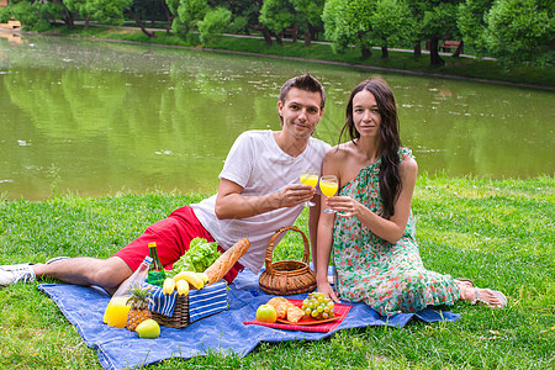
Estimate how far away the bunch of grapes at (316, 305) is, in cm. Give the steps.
Edge pixels: (301, 305), (334, 305)
Real size ≈ 21.1 cm
Apparent size = 334 - 301 = 33 px
Focal length ≈ 570 px
Distance = focal length × real size / apparent size = 570 × 21.1 / 33 = 364.5 cm
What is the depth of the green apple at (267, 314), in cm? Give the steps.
Edge pixels: (255, 314), (276, 314)
Real size ≈ 13.5 cm
Apparent size = 276 - 255 = 21 px
Distance = focal length × real size / apparent size = 570 × 13.5 / 21 = 366.4 cm
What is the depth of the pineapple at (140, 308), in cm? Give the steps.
Edge pixels: (136, 286), (134, 331)
Real size ≈ 27.9 cm
Apparent size = √((136 - 134)² + (331 - 286)²) = 45 px
Distance = focal length × real size / apparent size = 570 × 27.9 / 45 = 353.4 cm
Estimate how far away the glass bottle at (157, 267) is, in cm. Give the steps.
Edge pixels: (155, 242), (155, 285)
Real size ≈ 27.7 cm
Apparent size = 285 - 242 = 43 px
Distance = focal length × real size / apparent size = 570 × 27.7 / 43 = 367.2 cm
